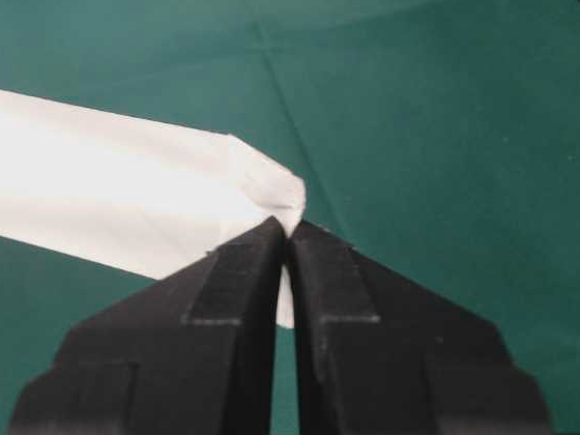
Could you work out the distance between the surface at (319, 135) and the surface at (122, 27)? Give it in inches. about 6.5 inches
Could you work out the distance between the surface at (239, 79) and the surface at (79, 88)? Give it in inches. about 3.8 inches
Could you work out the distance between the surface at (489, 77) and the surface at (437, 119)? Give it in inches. about 1.9 inches
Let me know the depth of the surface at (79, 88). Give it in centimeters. about 40.8 centimeters
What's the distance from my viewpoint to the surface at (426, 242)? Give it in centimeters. about 32.2 centimeters
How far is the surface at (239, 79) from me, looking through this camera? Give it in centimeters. about 40.3 centimeters
